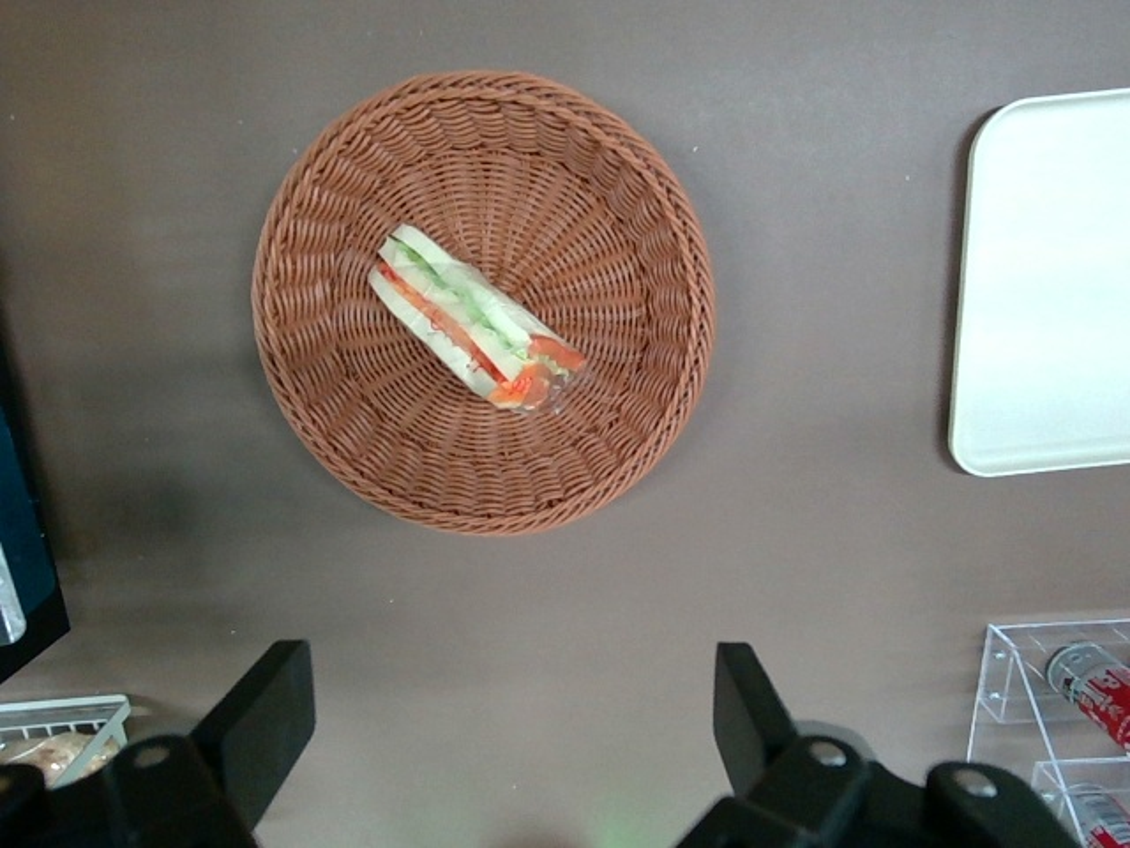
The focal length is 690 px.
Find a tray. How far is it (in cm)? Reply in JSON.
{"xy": [1051, 283], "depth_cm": 48.6}
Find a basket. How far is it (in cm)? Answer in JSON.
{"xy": [608, 214], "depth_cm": 46.2}
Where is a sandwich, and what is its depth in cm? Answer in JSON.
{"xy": [474, 320], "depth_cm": 39.0}
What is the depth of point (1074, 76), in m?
0.449
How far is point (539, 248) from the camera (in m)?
0.461
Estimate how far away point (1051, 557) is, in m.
0.556
